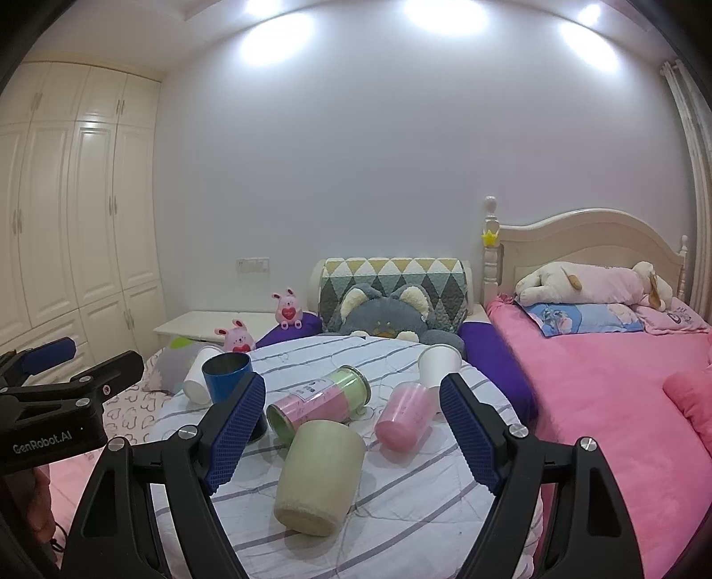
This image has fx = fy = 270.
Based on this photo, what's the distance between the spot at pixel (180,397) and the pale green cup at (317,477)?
about 13.6 inches
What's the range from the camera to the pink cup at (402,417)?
about 11.4 inches
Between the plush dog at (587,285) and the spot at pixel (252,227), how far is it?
about 70.2 inches
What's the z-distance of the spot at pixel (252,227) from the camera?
about 58.7 inches
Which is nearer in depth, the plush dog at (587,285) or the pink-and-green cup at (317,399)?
the pink-and-green cup
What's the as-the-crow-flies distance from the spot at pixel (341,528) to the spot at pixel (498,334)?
about 36.6 inches
